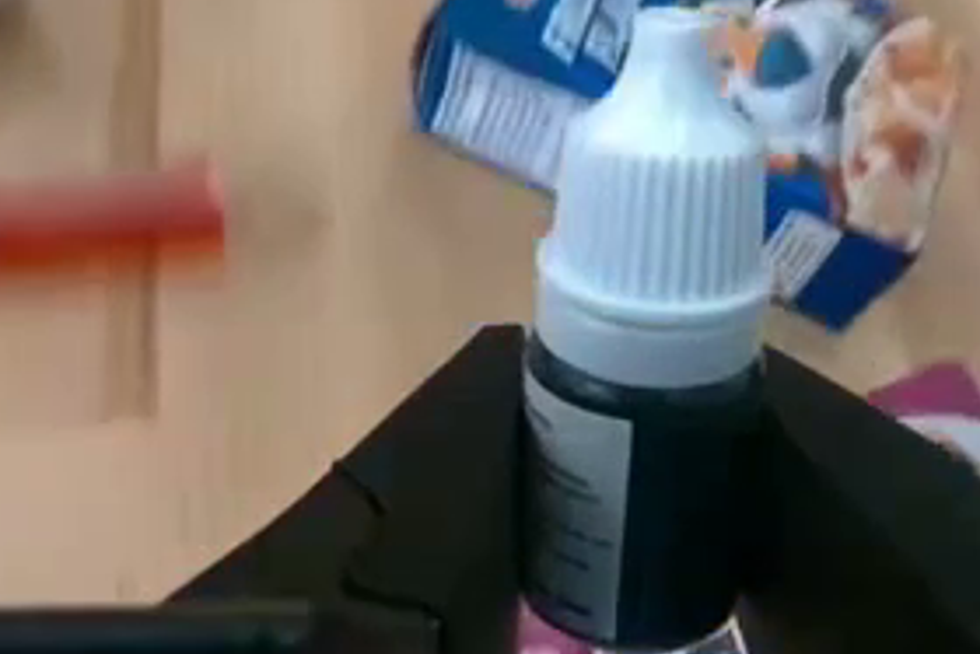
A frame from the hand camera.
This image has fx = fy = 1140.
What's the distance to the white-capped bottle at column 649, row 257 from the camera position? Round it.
It's roughly 8 cm from the lens.
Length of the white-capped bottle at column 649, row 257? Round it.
Best guess, 5 cm.
